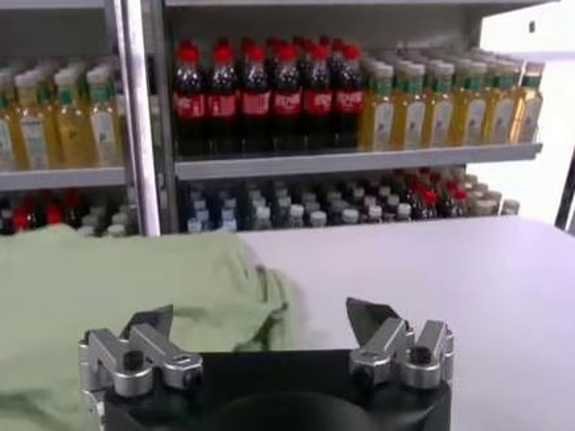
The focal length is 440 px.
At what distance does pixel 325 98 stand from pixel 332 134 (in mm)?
87

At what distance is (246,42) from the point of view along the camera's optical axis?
104.6cm

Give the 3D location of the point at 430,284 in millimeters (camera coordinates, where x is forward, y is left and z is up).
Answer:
(391, -123, -60)

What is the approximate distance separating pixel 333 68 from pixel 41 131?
64.8cm

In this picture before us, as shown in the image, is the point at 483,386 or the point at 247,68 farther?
the point at 247,68

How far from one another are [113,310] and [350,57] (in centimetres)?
81.5

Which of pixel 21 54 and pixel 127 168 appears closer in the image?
pixel 127 168

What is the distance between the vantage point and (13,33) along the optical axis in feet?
3.594

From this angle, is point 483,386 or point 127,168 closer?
point 483,386

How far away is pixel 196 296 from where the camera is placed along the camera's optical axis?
36.0 centimetres

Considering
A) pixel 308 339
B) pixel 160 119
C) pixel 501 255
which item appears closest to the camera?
pixel 308 339

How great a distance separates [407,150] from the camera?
1.068 m

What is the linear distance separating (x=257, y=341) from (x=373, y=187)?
992 millimetres

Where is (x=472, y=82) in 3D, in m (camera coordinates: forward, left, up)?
(1.046, -0.423, 0.306)

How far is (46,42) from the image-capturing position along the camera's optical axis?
1125 mm

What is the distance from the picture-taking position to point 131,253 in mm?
424

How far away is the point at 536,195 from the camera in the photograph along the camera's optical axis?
1779 mm

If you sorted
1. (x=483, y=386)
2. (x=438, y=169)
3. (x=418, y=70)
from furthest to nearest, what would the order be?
1. (x=438, y=169)
2. (x=418, y=70)
3. (x=483, y=386)

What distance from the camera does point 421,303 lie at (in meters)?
0.366

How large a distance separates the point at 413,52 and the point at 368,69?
0.293m

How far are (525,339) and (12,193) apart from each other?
1219 mm

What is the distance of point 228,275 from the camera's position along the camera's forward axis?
390 millimetres

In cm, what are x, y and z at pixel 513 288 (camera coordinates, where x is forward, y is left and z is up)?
(38.9, -19.2, -6.3)
